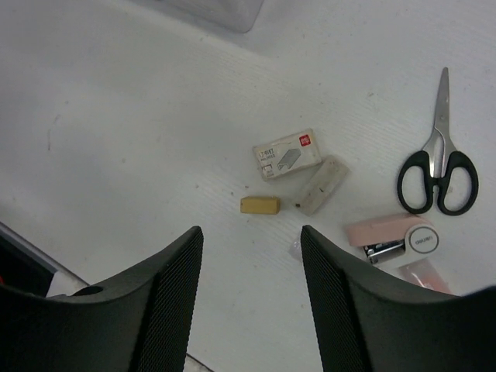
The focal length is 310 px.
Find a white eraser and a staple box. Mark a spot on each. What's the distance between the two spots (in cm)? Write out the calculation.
White eraser: pixel (325, 185), depth ≈ 25.8 cm
Staple box: pixel (288, 153), depth ≈ 25.8 cm
Difference across the image ≈ 4.1 cm
Depth difference = 25.8 - 25.8 = 0.0 cm
Distance = √(difference across the image² + depth difference²) = √(4.1² + 0.0²) = 4.1 cm
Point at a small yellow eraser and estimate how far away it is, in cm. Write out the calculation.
Position in the image: (260, 204)
Edges: (240, 205), (280, 205)
Size in pixels = 280 - 240 = 40 px
Real size ≈ 3.5 cm
Depth = focal length · real size / size in pixels = 310 · 3.5 / 40 = 27.1 cm
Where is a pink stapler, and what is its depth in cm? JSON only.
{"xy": [391, 236], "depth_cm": 23.7}
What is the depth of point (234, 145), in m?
0.28
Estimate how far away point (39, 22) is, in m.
0.32
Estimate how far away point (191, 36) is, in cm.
28.6
